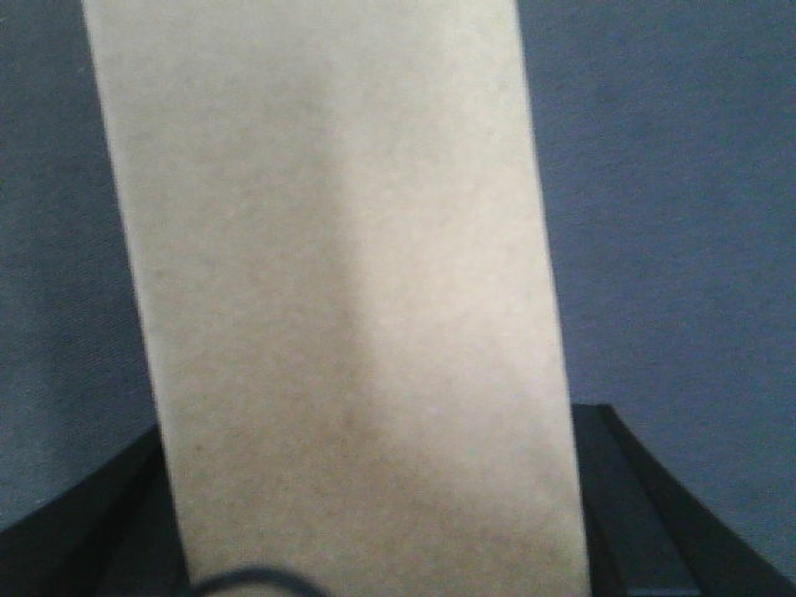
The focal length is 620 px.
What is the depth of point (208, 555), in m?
0.080
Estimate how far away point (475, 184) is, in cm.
8.1
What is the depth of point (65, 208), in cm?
28.7
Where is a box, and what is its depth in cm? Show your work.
Pixel: (350, 310)
Edge pixels: (143, 324), (549, 270)
Apparent size = sqrt((549 - 143)^2 + (324 - 270)^2) = 410 px
True size ≈ 5.3 cm
Depth = focal length * true size / apparent size = 620 * 5.3 / 410 = 8.0 cm
